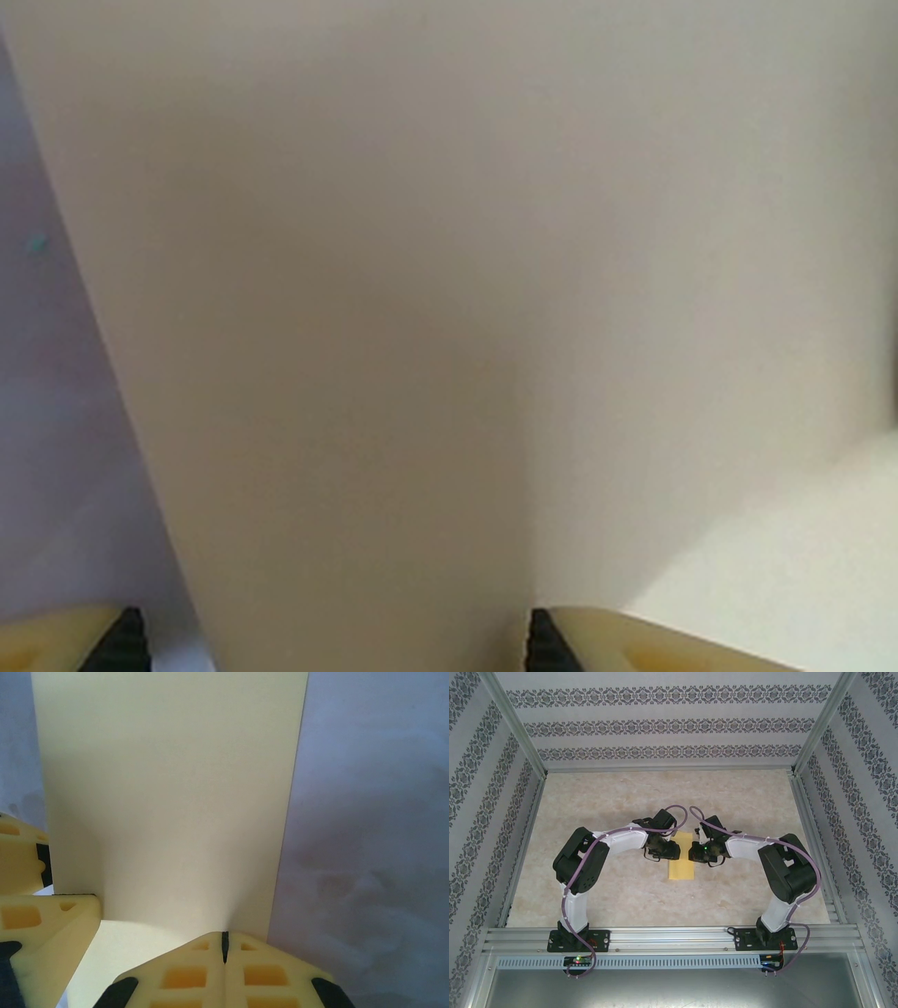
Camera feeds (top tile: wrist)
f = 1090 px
What left-right and up-down translation of the end effector aligns it with the paper @ <426, 139>, leaving depth alone in mm? Number only. Use signs: + is right and up. Answer: [8, 41]
How far forward must the end effector still travel before its fingertips draw even with the paper @ <426, 139> in mm? Number only. Answer: 17
